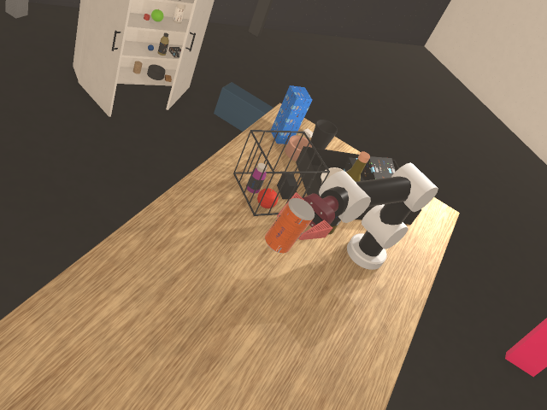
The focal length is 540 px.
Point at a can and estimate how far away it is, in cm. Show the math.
Pixel: (289, 225)
Edge pixels: (273, 249), (306, 202)
Size in the image = √((306 − 273)² + (249 − 202)²) = 57 px
Physical size ≈ 13.0 cm
Depth = focal length × physical size ÷ size in the image = 540 × 13.0 ÷ 57 = 123.2 cm
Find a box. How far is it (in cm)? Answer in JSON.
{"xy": [287, 185], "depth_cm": 172.6}
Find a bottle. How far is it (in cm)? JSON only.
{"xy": [256, 178], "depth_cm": 168.8}
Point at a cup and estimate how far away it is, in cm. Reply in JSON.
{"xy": [323, 133], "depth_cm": 195.5}
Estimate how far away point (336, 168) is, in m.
1.80
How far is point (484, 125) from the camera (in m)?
5.00
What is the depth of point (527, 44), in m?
4.94
